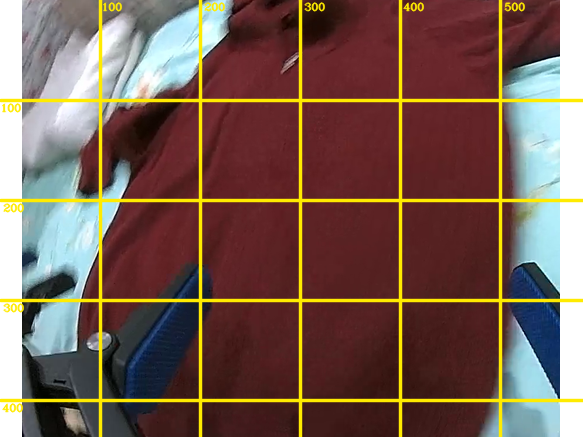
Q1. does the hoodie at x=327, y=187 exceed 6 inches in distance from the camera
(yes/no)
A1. Yes

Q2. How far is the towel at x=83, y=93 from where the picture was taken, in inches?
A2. 24.3 inches

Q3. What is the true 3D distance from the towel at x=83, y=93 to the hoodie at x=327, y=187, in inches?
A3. 23.7 inches

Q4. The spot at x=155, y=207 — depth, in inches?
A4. 14.2 inches

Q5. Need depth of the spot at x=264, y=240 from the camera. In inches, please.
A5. 11.3 inches

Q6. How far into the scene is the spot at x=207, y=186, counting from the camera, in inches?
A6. 13.7 inches

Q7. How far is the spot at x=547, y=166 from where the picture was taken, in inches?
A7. 8.0 inches

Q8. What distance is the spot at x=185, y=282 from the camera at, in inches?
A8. 4.1 inches

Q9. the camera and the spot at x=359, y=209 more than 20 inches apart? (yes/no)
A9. No

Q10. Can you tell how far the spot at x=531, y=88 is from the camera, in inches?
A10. 9.5 inches

